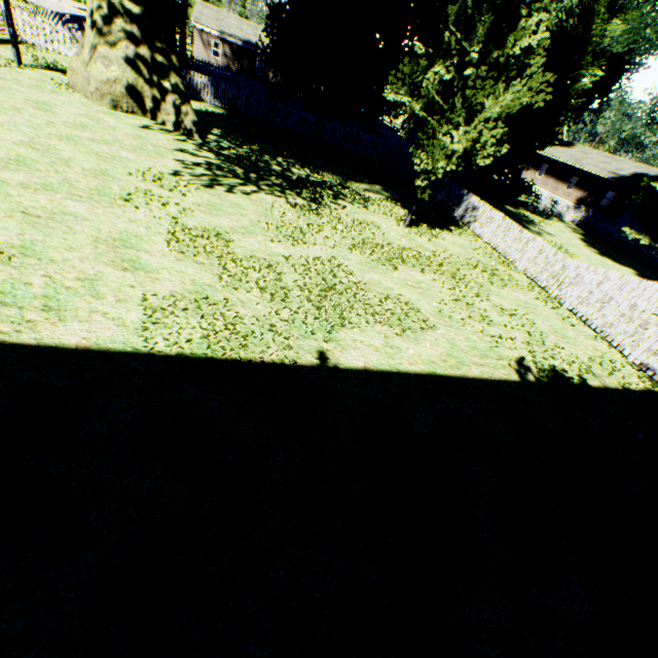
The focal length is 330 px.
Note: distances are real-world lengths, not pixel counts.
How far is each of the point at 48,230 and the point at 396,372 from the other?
6.43m

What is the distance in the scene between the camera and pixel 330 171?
57.2 ft

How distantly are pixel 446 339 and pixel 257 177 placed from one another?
927cm

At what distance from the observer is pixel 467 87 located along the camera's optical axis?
9984 millimetres

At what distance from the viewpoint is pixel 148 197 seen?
7773mm

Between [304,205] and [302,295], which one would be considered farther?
[304,205]

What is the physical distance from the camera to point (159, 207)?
7.44m

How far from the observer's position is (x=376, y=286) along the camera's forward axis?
26.2ft

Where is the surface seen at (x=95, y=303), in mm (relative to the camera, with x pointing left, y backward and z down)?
(3333, -4688, -359)

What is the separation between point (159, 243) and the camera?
6.44 m

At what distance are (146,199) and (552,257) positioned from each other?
42.0 ft

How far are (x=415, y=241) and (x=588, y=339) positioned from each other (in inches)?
238

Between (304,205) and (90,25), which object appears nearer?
(304,205)

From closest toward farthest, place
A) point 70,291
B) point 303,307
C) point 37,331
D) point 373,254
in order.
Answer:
point 37,331
point 70,291
point 303,307
point 373,254

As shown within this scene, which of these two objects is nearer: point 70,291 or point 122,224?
point 70,291

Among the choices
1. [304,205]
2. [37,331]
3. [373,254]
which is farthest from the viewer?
[304,205]

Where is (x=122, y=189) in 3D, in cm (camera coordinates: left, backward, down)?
(481, -768, -325)

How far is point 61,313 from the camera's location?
4367 mm

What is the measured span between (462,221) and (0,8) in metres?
24.4

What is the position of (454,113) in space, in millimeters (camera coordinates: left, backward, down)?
(-3637, -9500, -6220)

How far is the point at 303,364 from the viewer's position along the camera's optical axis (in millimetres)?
5086

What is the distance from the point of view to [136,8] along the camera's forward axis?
36.5ft

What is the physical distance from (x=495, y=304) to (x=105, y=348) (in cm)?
918
